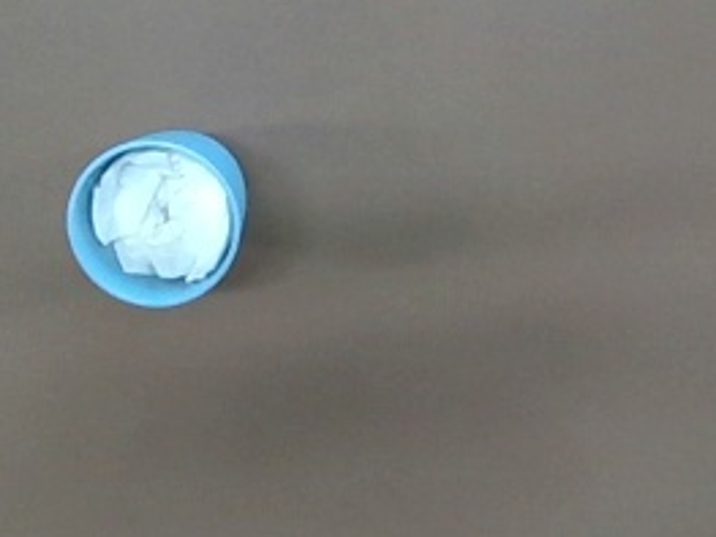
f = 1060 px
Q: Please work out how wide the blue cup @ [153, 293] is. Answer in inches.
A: Best guess: 3.2 in.
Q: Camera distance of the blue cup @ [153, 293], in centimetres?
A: It's about 50.1 cm away.
